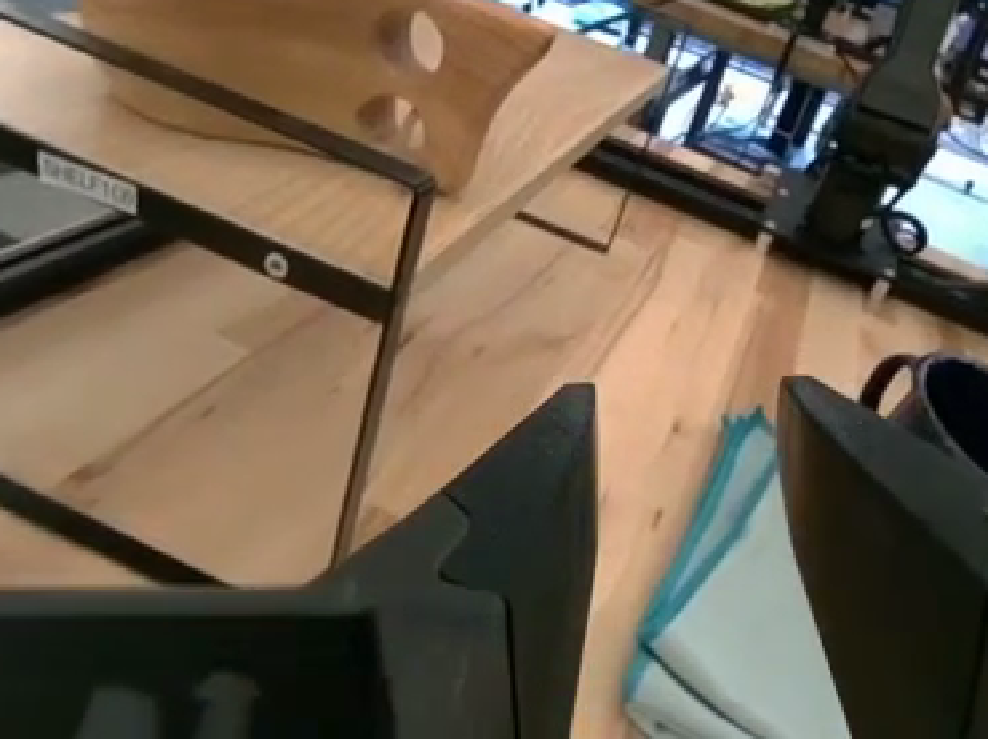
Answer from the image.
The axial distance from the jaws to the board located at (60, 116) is 0.17 m.
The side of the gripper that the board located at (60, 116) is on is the left.
